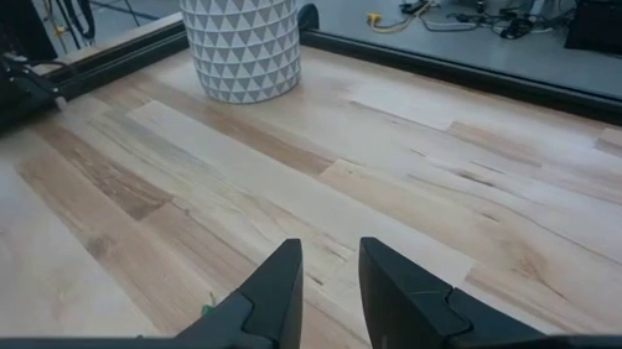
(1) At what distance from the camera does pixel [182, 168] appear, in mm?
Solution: 390 millimeters
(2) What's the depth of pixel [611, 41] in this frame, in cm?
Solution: 234.6 centimeters
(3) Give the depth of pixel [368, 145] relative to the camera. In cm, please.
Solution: 39.9 centimeters
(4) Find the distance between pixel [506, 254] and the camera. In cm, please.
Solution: 28.4 centimeters
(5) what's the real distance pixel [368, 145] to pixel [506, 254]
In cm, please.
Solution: 16.3 centimeters
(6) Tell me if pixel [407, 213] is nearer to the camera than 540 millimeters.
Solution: yes
